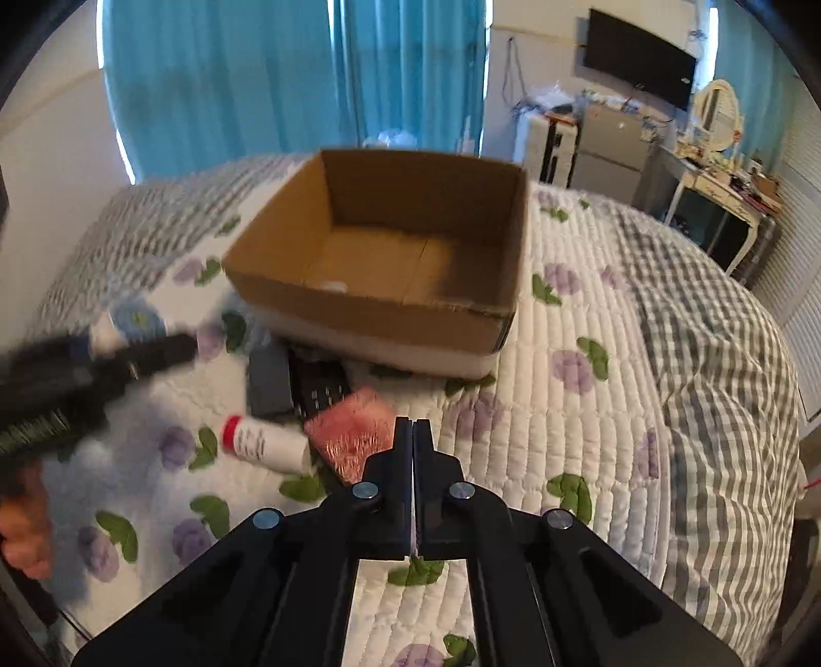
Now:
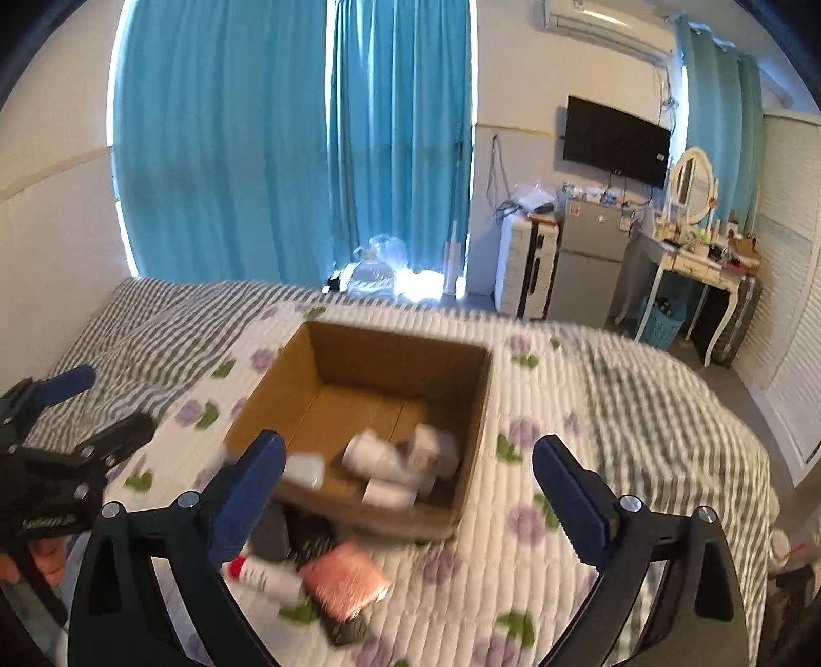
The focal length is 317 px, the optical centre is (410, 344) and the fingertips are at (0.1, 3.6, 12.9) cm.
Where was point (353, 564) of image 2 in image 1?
[371, 414]
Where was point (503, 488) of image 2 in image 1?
[544, 328]
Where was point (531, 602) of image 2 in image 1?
[585, 461]
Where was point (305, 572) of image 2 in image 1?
[312, 428]
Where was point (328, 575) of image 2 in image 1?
[341, 427]
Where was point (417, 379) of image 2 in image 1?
[443, 210]
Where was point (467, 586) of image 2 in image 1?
[511, 439]
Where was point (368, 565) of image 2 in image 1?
[389, 417]
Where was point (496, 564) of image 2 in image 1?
[544, 411]
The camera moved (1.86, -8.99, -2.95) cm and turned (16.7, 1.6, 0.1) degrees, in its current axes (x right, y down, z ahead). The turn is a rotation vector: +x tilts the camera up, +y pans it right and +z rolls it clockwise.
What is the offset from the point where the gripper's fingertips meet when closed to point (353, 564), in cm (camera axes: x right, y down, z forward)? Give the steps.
Match in image 1: (371, 414)
Lens distortion: too large to triangulate
Depth by eye: about 25.2 cm
Right of the camera: about -5.6 cm
Down from the camera: about 21.5 cm
Offset = (right, down, depth) - fingertips = (-5.6, 21.5, 25.2) - (0.1, 3.6, 12.9) = (-5.7, 17.9, 12.3) cm
If I closed now, would that point be between the fingertips? no
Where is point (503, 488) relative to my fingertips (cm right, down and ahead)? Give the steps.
Match in image 1: (544, 328)
Lens distortion: too large to triangulate
Depth by eye: about 31.2 cm
Right of the camera: about 10.2 cm
Down from the camera: about 15.8 cm
Offset = (right, down, depth) - fingertips = (10.2, 15.8, 31.2) - (0.1, 3.6, 12.9) = (10.1, 12.2, 18.3) cm
If I closed now, would that point be between the fingertips? no
